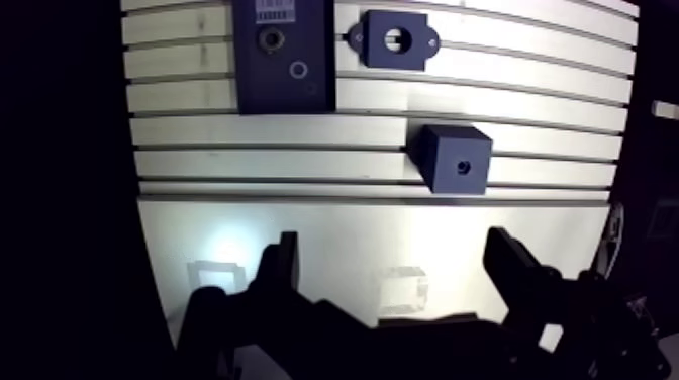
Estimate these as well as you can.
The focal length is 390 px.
Need depth of the round metal bearing located at column 271, row 37 from the camera. A rough figure will do.

approximately 18 inches

How far off is the surface at column 194, row 26 from whoever took this picture? A rough figure will do.

approximately 18 inches

Say how far the slotted table located at column 302, row 131 is from the dark blue tray located at column 314, row 52. A rough figure will do.

approximately 4 inches

